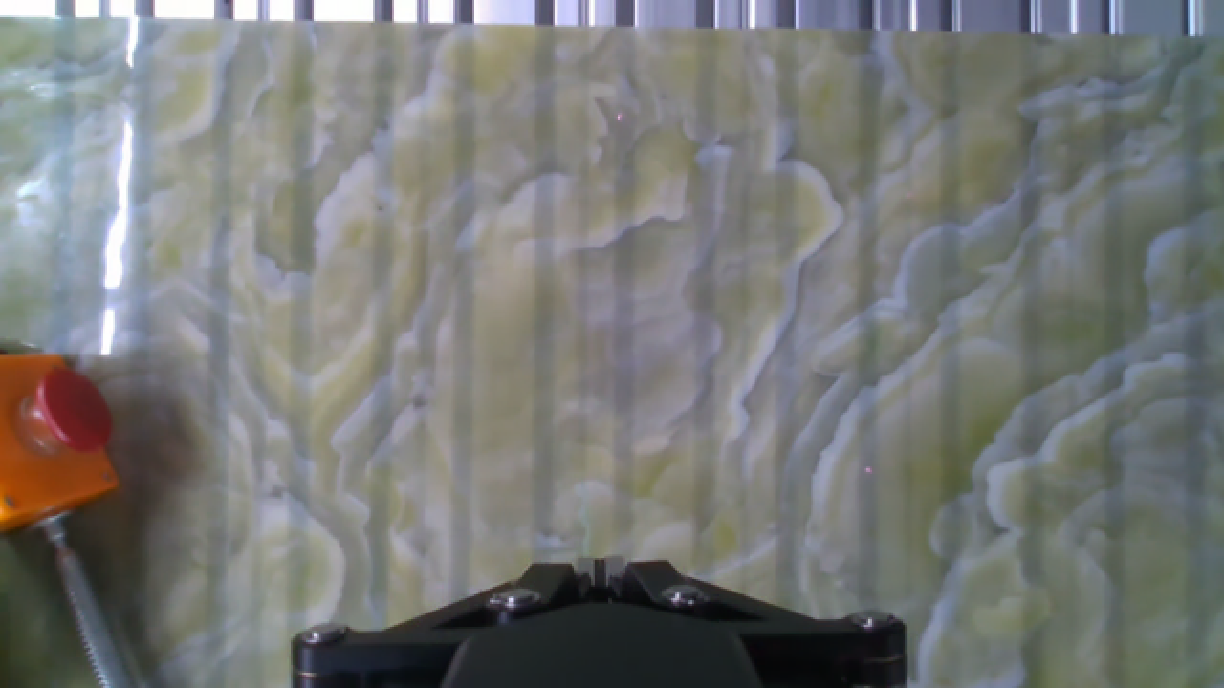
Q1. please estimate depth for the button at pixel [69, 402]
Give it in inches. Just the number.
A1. 14.8

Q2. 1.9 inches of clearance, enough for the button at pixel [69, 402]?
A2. yes

